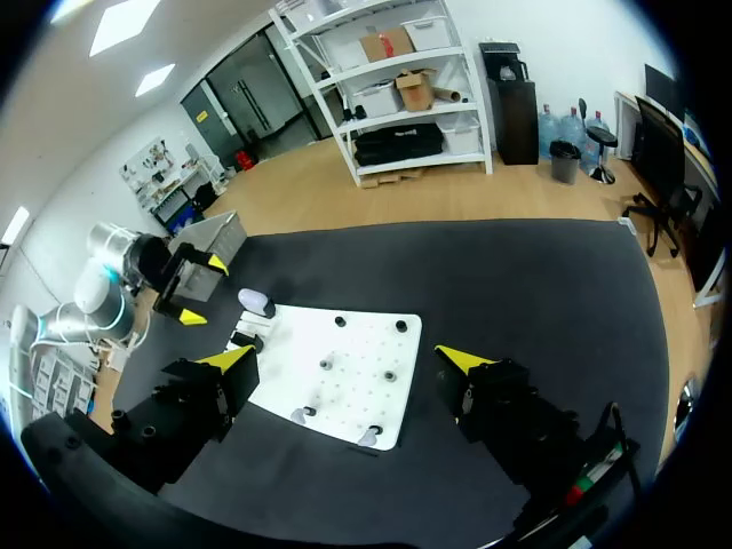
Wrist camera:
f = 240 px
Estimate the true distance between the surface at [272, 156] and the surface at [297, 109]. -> The distance is about 3.6 ft.
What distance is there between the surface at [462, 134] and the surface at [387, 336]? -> Roughly 5.7 ft.
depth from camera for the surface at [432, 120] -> Roughly 5.6 ft from the viewpoint.
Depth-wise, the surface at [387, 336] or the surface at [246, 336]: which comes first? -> The surface at [387, 336] is nearer.
